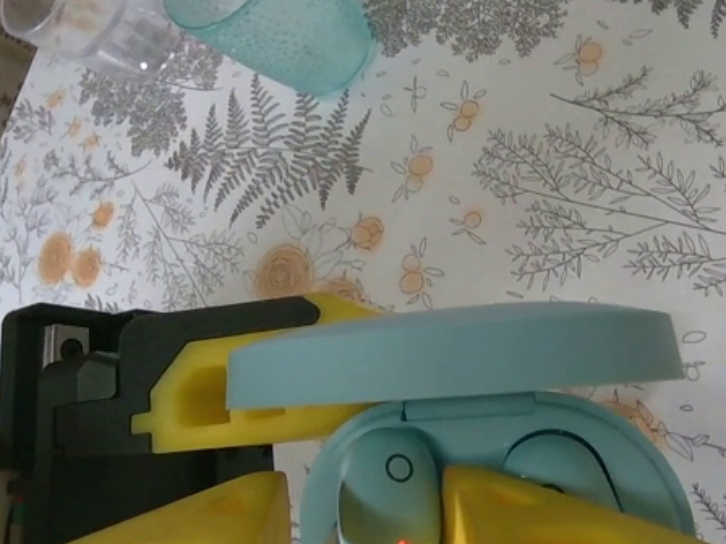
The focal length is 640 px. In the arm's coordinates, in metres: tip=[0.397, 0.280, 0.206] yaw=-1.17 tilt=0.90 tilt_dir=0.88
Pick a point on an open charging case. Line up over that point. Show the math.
Open charging case: pixel (485, 355)
Going straight down, the gripper lands at: (368, 500)
Error right in the picture ≈ 0.028 m
Error up in the picture ≈ 0.015 m
Picture right, in the arm's axes = (cos(yaw), sin(yaw)) = (cos(-1.17), sin(-1.17)) = (0.390, -0.921)
Picture up, in the arm's axes = (-sin(yaw), cos(yaw)) = (0.921, 0.390)
Move = error right * picture right + error up * picture up = 0.028 * (0.390, -0.921) + 0.015 * (0.921, 0.390) = (0.025, -0.020) m
Goal = tip + move = (0.397, 0.280) + (0.025, -0.020) = (0.422, 0.260) m
Distance to move = sqrt(0.025^2 + (-0.020)^2) = 0.032 m
Lined up before moving (within 0.02 m)? 0.032 >= 0.02, so no
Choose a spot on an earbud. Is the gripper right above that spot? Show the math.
Earbud: pixel (381, 533)
Going straight down, the gripper lands at: (368, 500)
Error right in the picture ≈ 0.002 m
Error up in the picture ≈ -0.004 m
Picture right, in the arm's axes = (cos(yaw), sin(yaw)) = (cos(-1.17), sin(-1.17)) = (0.390, -0.921)
Picture up, in the arm's axes = (-sin(yaw), cos(yaw)) = (0.921, 0.390)
Move = error right * picture right + error up * picture up = 0.002 * (0.390, -0.921) + (-0.004) * (0.921, 0.390) = (-0.003, -0.003) m
Goal = tip + move = (0.397, 0.280) + (-0.003, -0.003) = (0.394, 0.277) m
Distance to move = sqrt((-0.003)^2 + (-0.003)^2) = 0.004 m
Lined up (within 0.02 m)? 0.004 < 0.02, so yes
